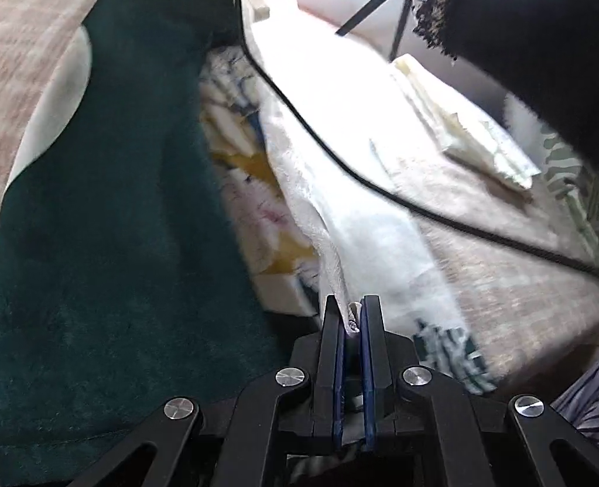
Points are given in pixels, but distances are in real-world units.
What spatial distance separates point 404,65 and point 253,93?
0.324m

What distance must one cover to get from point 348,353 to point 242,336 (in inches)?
1.86

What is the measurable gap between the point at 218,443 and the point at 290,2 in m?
0.553

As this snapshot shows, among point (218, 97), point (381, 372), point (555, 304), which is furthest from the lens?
point (555, 304)

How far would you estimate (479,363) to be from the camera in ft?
0.611

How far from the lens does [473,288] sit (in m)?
0.239

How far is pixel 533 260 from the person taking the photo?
33.8 centimetres

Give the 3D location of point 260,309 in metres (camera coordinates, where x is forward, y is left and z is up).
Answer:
(0.144, 0.016, -0.027)

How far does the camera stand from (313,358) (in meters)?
0.092

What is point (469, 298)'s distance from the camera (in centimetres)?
23.0

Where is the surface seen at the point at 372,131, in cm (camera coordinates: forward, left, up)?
(31.4, -6.5, 10.3)

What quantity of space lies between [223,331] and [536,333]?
25.9cm

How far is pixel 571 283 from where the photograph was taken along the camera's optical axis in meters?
0.376

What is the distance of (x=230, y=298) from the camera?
0.140 metres

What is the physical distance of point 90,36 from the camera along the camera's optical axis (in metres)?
0.185

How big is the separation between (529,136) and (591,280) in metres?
0.434

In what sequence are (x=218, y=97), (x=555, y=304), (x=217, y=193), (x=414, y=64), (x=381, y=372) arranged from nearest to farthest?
(x=381, y=372) < (x=217, y=193) < (x=218, y=97) < (x=555, y=304) < (x=414, y=64)

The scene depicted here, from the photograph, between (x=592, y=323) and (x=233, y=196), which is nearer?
(x=233, y=196)

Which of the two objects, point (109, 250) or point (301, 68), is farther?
point (301, 68)

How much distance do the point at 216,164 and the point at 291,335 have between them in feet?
0.322

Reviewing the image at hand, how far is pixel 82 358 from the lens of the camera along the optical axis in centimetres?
10.0

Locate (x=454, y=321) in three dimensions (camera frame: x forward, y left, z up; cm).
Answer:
(19.8, -9.1, -4.8)

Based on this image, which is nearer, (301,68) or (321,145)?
(321,145)
